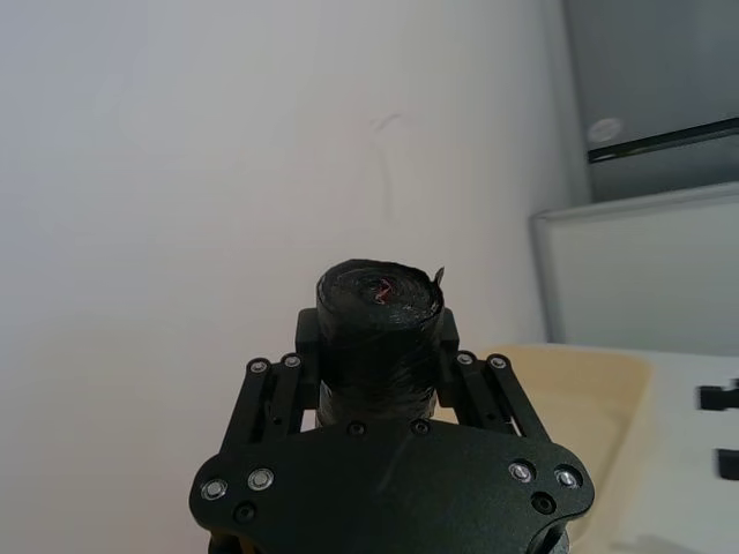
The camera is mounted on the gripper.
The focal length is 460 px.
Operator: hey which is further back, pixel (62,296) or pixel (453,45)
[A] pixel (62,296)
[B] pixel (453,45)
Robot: B
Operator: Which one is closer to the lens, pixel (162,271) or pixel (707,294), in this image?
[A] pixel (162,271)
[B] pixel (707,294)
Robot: A
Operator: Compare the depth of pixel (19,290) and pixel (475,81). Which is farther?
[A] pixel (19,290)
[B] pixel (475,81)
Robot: B
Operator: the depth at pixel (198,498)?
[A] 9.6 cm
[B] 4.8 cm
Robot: A
